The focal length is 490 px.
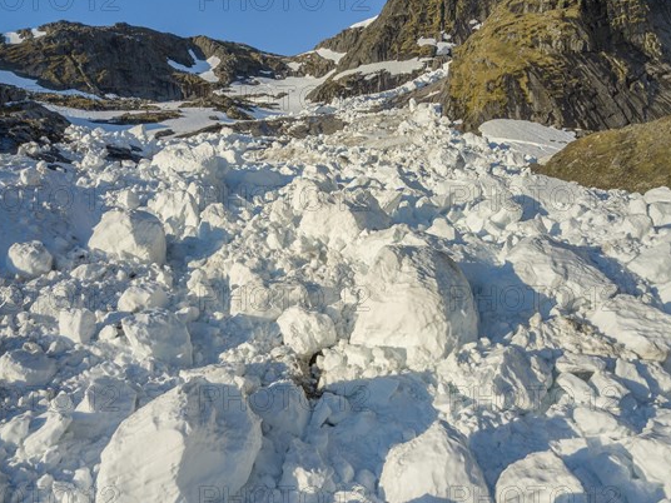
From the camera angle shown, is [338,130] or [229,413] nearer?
[229,413]

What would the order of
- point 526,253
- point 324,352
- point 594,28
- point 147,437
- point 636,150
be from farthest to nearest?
point 594,28 → point 636,150 → point 526,253 → point 324,352 → point 147,437

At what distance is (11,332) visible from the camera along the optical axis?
19.4ft

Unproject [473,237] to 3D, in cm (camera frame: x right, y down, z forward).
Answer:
(227, -23, 816)

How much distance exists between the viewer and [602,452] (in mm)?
4484

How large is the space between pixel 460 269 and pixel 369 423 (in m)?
2.44

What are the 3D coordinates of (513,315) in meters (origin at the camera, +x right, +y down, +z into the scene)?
(2.35, 0.85, 6.54)

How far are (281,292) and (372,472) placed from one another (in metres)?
2.75

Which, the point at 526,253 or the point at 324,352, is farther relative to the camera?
the point at 526,253

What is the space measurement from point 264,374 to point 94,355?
202 cm

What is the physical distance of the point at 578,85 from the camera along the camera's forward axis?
82.9ft

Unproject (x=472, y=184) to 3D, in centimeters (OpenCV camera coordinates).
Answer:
(276, -135, 1002)

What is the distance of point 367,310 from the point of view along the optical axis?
6.09m

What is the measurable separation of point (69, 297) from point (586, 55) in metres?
29.3

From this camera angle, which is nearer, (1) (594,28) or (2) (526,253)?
(2) (526,253)

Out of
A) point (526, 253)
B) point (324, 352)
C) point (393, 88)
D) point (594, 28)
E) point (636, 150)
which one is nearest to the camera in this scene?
point (324, 352)

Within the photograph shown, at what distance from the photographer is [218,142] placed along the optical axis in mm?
16661

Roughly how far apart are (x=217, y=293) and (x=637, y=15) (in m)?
37.4

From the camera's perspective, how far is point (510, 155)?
50.3 feet

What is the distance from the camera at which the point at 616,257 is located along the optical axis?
7.50 meters

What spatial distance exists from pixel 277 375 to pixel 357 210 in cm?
311

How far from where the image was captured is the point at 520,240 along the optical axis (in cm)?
769

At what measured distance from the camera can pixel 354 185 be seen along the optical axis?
406 inches
